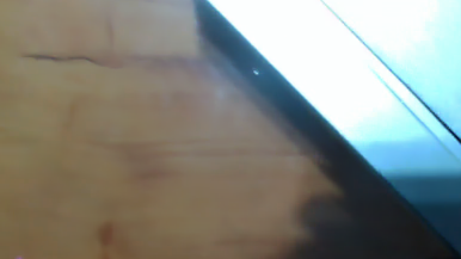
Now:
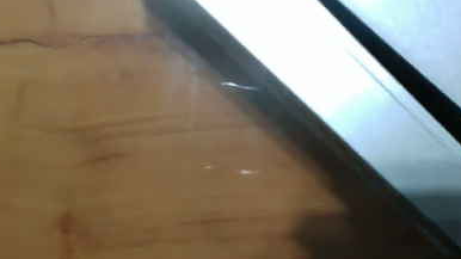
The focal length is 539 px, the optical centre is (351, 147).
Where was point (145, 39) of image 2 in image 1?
[196, 62]
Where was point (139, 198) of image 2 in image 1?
[178, 215]
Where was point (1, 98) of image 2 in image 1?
[56, 110]
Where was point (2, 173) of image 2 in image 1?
[51, 182]
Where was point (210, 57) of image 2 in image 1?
[257, 85]
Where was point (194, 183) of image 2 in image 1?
[231, 204]
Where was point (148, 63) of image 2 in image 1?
[198, 87]
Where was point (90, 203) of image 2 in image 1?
[131, 216]
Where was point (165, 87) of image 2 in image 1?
[212, 110]
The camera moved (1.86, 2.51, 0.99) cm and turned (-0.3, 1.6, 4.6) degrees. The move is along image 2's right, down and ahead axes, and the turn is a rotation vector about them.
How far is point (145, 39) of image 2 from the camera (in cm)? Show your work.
In image 1: (196, 62)
Lens distortion: small
Corrected for the turn = (196, 62) rotated by (0.3, -1.6, -4.6) degrees = (173, 72)
Shift in y = 72 - 39 = 33 px
Pixels from centre = 72 - 147 = -75 px
Depth = (focal length · move down - pixels from centre · move ahead) / shift = (539 · 2.51 - (-75) · 0.99) / 33 = (1352.89 - (-74.25)) / 33 = 1427.14 / 33 = 43.2 cm
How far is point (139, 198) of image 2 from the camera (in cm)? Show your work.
In image 1: (178, 215)
Lens distortion: small
Corrected for the turn = (178, 215) rotated by (0.3, -1.6, -4.6) degrees = (167, 227)
Shift in y = 227 - 198 = 29 px
Pixels from centre = 227 - 147 = 80 px
Depth = (focal length · move down - pixels from centre · move ahead) / shift = (539 · 2.51 - 80 · 0.99) / 29 = (1352.89 - 79.2) / 29 = 1273.69 / 29 = 43.9 cm
